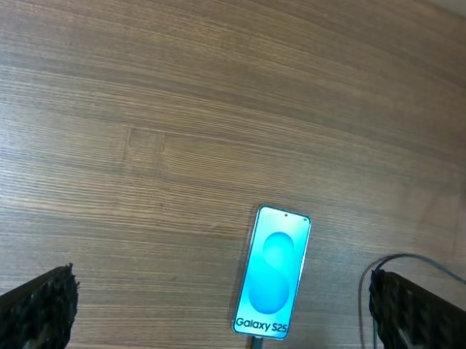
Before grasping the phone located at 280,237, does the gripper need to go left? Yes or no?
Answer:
no
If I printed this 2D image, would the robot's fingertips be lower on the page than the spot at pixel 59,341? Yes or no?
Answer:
No.
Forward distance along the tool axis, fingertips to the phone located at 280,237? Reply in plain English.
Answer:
Along the tool axis, the phone located at 280,237 sits beyond the tool tip by 23.0 cm.
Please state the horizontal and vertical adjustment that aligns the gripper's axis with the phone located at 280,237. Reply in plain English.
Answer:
The alignment correction needed for the phone located at 280,237 in gripper coordinates is 5.9 cm to the right and 15.6 cm down.
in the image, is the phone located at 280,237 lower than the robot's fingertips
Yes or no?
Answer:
No.
